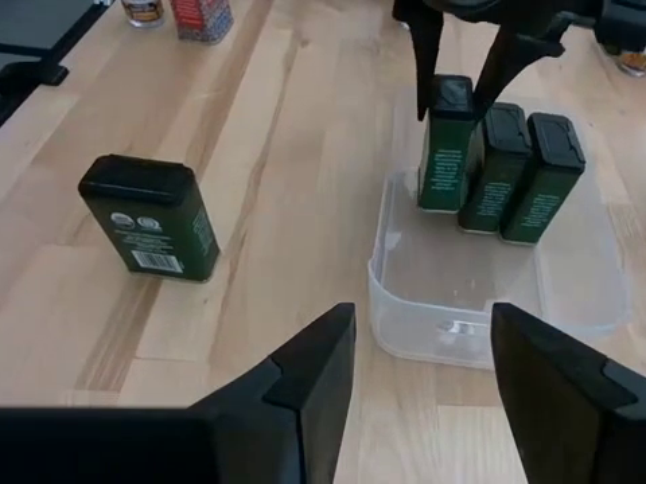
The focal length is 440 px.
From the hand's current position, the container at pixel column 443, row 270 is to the right.
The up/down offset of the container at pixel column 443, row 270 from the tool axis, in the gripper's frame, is 78 mm down.
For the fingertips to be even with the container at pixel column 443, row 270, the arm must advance 202 mm.
